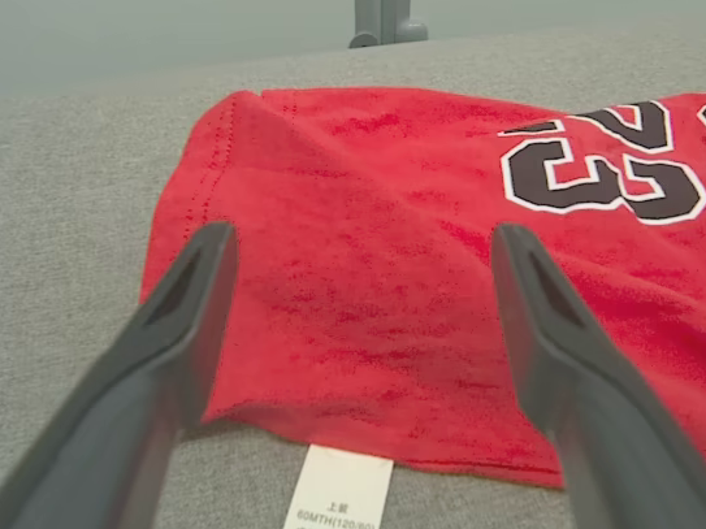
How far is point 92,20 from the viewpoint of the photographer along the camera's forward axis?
2.117 feet

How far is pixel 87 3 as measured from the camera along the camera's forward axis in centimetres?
63.3

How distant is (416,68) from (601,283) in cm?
22.4

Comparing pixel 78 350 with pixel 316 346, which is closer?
pixel 316 346

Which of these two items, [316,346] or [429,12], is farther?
[429,12]

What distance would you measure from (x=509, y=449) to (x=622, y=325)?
56 mm

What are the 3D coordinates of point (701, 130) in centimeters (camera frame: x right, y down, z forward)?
(15.4, -6.0, 27.5)

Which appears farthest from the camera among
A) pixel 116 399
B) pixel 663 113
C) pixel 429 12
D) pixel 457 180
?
pixel 429 12

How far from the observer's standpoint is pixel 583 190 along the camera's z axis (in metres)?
0.24

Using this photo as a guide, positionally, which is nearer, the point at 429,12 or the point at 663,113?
the point at 663,113

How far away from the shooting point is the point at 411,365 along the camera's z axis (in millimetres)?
194

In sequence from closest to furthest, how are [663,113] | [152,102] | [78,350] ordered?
1. [78,350]
2. [663,113]
3. [152,102]

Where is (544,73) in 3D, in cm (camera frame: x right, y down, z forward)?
(11.4, -11.5, 37.0)

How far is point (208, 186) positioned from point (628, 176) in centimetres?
16.8

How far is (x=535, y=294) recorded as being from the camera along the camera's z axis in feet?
0.29

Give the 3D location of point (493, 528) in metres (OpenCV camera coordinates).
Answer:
(0.039, 0.072, 0.181)

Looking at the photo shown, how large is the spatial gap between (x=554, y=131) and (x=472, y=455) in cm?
14.5

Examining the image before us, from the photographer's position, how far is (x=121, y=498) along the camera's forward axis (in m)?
0.07

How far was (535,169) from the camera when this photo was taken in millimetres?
253

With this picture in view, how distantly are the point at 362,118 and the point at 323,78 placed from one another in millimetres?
89

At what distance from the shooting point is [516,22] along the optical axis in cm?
78.3

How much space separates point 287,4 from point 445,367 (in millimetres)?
597

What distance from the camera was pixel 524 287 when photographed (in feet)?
0.29
